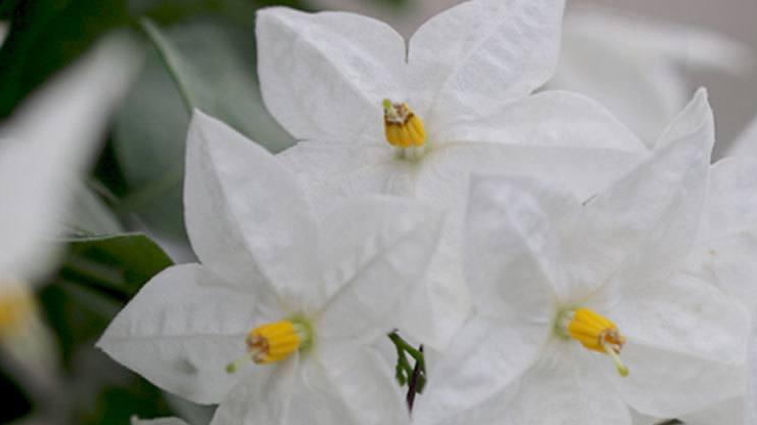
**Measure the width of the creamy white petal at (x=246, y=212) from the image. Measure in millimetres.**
10 millimetres

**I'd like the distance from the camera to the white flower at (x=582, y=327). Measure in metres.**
0.165 metres

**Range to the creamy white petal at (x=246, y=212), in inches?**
6.4 inches

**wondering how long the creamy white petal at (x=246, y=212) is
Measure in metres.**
0.019 metres

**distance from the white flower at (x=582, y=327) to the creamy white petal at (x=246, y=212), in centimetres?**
3.1 centimetres

